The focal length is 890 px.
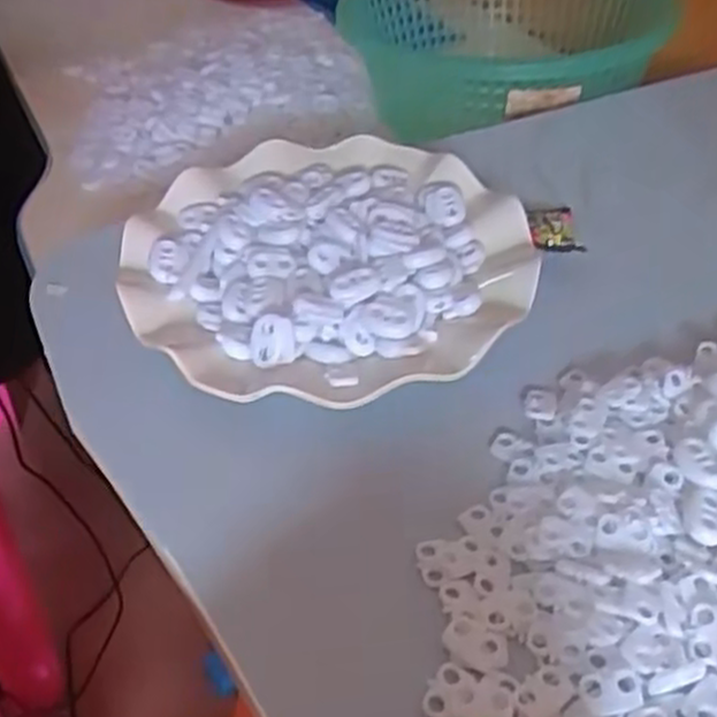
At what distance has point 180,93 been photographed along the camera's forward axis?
0.690 m

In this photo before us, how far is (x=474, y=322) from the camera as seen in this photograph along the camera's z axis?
1.213 ft

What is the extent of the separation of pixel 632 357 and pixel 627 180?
0.139 m

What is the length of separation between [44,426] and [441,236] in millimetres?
652

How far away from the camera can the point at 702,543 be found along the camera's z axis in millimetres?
296

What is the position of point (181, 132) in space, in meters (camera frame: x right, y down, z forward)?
(-0.128, -0.163, 0.648)

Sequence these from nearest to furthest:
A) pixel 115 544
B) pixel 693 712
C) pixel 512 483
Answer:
pixel 693 712 → pixel 512 483 → pixel 115 544

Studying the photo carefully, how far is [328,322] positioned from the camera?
36.3 cm

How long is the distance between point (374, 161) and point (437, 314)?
0.114 metres

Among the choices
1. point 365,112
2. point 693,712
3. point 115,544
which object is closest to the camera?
point 693,712

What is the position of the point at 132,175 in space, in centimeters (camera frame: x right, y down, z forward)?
(-15.9, -12.9, 63.3)

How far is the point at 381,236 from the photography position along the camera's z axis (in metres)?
0.393

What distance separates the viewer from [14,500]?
1.119 metres

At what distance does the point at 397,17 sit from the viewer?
2.263ft

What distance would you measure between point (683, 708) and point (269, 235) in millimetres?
251

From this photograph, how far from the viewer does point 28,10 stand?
0.979 metres

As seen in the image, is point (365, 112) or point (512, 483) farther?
point (365, 112)

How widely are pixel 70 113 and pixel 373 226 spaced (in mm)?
463

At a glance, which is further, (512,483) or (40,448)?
(40,448)

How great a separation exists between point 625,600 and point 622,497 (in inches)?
1.61

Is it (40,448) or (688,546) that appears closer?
(688,546)

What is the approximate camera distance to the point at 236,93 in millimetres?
644

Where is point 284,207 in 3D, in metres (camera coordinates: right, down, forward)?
(-0.034, -0.069, 0.411)
